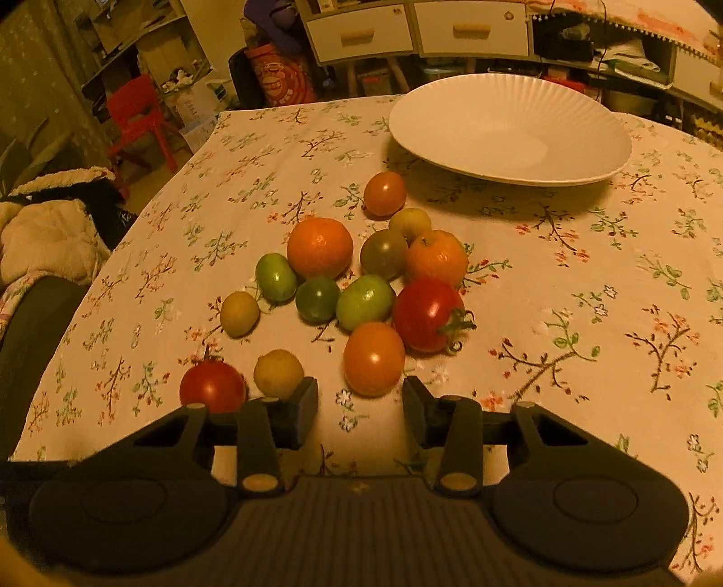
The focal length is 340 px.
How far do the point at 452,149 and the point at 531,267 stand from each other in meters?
0.128

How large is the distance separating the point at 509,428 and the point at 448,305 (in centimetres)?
7.8

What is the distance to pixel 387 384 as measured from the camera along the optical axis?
0.515ft

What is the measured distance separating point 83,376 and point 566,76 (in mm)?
1377

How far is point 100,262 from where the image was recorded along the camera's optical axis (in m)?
0.421

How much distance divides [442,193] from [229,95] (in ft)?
5.279

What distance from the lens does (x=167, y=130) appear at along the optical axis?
50.99 inches

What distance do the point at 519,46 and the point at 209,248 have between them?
1.100 meters

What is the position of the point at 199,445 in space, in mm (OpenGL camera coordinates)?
(-38, -33, -69)

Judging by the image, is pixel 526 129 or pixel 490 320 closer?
pixel 490 320

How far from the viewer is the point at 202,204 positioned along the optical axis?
322 mm

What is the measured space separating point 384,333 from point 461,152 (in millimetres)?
182

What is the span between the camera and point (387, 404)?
163mm

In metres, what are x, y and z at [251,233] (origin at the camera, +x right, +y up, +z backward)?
(-0.090, 0.061, -0.266)

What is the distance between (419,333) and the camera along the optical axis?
0.159 meters

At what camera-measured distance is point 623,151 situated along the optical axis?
0.566 feet

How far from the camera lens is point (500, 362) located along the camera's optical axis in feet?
0.516

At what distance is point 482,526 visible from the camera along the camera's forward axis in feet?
0.142

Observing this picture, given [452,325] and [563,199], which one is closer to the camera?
[452,325]

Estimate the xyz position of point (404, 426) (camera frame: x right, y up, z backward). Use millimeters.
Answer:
(22, -58, -154)

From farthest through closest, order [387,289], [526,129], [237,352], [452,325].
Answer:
[526,129] → [237,352] → [387,289] → [452,325]

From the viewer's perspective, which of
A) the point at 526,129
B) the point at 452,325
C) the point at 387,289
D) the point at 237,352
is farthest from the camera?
the point at 526,129
